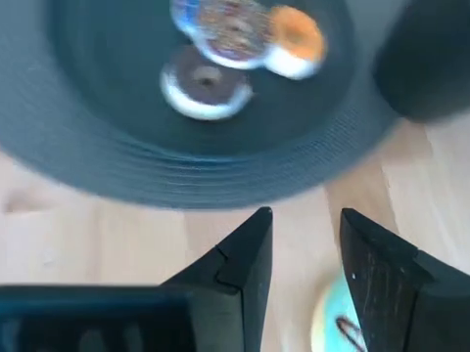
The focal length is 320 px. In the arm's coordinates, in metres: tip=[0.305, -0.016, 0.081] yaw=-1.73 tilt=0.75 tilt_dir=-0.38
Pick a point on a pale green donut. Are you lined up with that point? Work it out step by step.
Pale green donut: at (333, 313)
Going straight down, the gripper lands at: (265, 260)
Error right in the image ≈ 0.033 m
Error up in the image ≈ -0.029 m
Image right, in the arm's axes = (cos(yaw), sin(yaw)) = (cos(-1.73), sin(-1.73)) = (-0.159, -0.987)
Image up, in the arm's axes = (-sin(yaw), cos(yaw)) = (0.987, -0.159)
Move = error right × image right + error up × image up = 0.033 × (-0.159, -0.987) + (-0.029) × (0.987, -0.159) = (-0.034, -0.028) m
New position = tip + move = (0.305, -0.016) + (-0.034, -0.028) = (0.271, -0.044) m
Length of the move = √((-0.034)² + (-0.028)²) = 0.044 m
Lined up (within 0.02 m)? 0.044 ≥ 0.02, so no
